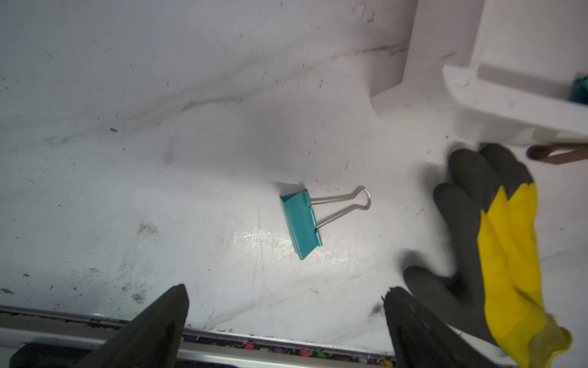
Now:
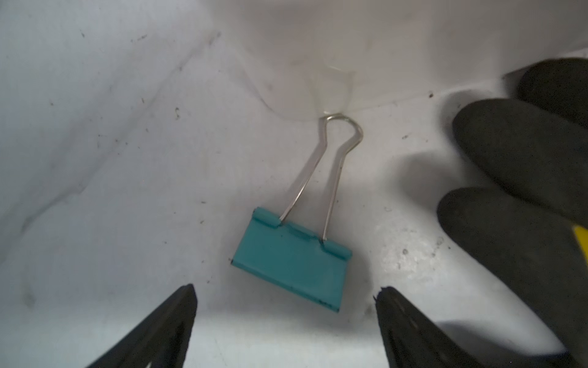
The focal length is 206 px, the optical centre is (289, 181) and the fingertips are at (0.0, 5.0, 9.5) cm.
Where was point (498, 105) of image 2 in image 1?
[473, 154]
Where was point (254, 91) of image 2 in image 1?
[370, 94]
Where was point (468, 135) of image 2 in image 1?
[456, 161]
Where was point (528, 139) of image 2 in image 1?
[478, 172]
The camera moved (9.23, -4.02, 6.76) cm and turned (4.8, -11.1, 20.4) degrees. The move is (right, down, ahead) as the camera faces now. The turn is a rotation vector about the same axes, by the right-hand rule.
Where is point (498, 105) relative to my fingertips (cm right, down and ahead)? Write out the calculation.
Same point in image 1: (473, 154)
Lens distortion: small
Corrected for the turn = (473, 154) rotated by (-4.8, 11.1, -20.4) degrees = (530, 85)
Disparity in x = 530 - 498 = 32 px
Pixels from centre = 530 - 289 = 241 px
Depth = (focal length · move right - pixels from centre · move ahead) / disparity = (206 · 9.23 - 241 · 6.76) / 32 = (1901.38 - 1629.16) / 32 = 272.22 / 32 = 8.5 cm
Right of the camera ≈ 8.7 cm
Down from the camera ≈ -2.9 cm
Offset = (right, down, depth) - fingertips = (8.7, -2.9, 8.5) - (0.0, 5.0, 9.5) = (8.7, -7.9, -1.0) cm
Between the fingers? no
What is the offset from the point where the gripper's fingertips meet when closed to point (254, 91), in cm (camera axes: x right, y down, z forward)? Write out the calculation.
Same point in image 1: (370, 94)
Lens distortion: small
Corrected for the turn = (370, 94) rotated by (-4.8, 11.1, -20.4) degrees = (380, 76)
Disparity in x = 380 - 254 = 126 px
Pixels from centre = 380 - 289 = 91 px
Depth = (focal length · move right - pixels from centre · move ahead) / disparity = (206 · 9.23 - 91 · 6.76) / 126 = (1901.38 - 615.16) / 126 = 1286.22 / 126 = 10.2 cm
Right of the camera ≈ -1.7 cm
Down from the camera ≈ -4.1 cm
Offset = (right, down, depth) - fingertips = (-1.7, -4.1, 10.2) - (0.0, 5.0, 9.5) = (-1.7, -9.1, 0.7) cm
Between the fingers? no
